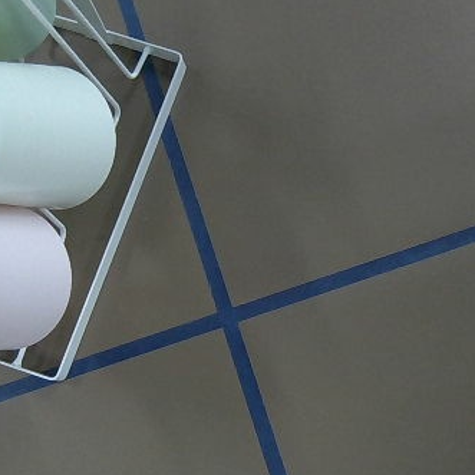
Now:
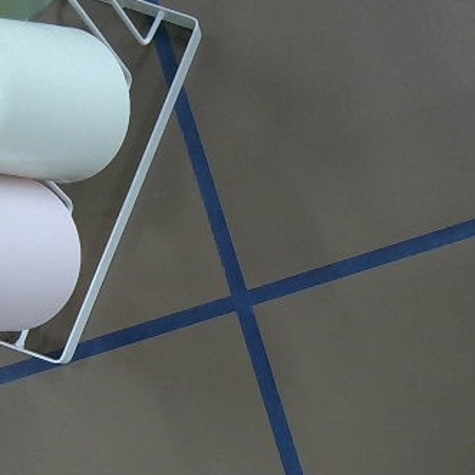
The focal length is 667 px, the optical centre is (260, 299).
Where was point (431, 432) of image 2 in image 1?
[410, 440]
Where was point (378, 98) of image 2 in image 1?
[353, 123]
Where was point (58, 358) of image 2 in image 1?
[53, 375]
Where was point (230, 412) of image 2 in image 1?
[218, 424]
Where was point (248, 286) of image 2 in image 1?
[234, 303]
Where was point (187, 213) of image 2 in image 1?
[174, 235]
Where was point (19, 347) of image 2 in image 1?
[17, 366]
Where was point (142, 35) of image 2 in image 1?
[130, 69]
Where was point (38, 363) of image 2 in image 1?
[35, 381]
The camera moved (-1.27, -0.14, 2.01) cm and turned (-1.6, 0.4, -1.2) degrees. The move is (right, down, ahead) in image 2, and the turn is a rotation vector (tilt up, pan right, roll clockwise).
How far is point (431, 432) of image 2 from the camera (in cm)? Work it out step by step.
Same point in image 1: (410, 440)
Lens distortion: small
Without the rotation = (410, 440) rotated by (1.6, -0.4, 1.2) degrees = (402, 423)
Disparity in x = 402 - 431 = -29 px
Pixels from centre = 402 - 260 = 142 px
Depth = (focal length * move right - pixels from centre * move ahead) / disparity = (667 * (-1.27) - 142 * 2.01) / (-29) = (-847.09 - 285.42) / (-29) = -1132.51 / (-29) = 39.1 cm
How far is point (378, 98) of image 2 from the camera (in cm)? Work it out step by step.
Same point in image 1: (353, 123)
Lens distortion: small
Without the rotation = (353, 123) rotated by (1.6, -0.4, 1.2) degrees = (353, 105)
Disparity in x = 353 - 378 = -25 px
Pixels from centre = 353 - 260 = 93 px
Depth = (focal length * move right - pixels from centre * move ahead) / disparity = (667 * (-1.27) - 93 * 2.01) / (-25) = (-847.09 - 186.93) / (-25) = -1034.02 / (-25) = 41.4 cm
